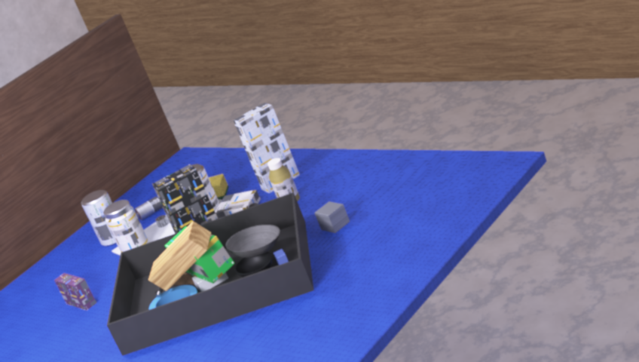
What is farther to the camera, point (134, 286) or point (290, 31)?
point (290, 31)

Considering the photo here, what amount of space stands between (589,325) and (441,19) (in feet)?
6.60

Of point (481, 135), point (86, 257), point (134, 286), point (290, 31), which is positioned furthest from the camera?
point (290, 31)

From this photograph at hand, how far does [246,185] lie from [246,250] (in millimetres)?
404

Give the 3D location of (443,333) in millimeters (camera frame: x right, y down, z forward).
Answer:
(361, 444, 3332)

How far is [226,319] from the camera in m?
2.23

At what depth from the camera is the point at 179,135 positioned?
554.0 cm

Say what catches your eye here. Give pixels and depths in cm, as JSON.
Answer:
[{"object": "bottle", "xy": [281, 179], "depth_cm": 255.5}, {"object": "can", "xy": [97, 216], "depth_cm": 268.4}]

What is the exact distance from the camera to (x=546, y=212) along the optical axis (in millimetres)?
3733

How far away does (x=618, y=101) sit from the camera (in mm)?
4257

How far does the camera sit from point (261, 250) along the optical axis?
2316 mm

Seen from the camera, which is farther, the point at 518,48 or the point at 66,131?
the point at 518,48

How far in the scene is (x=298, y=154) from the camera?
2821mm

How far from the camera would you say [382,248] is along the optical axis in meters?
2.27

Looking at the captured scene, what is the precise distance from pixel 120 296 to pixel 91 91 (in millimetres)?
764

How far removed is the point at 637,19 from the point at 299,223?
2.34 metres

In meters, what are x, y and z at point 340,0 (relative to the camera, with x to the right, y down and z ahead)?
(0.093, -0.807, 5.115)

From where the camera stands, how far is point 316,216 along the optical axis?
7.889 feet
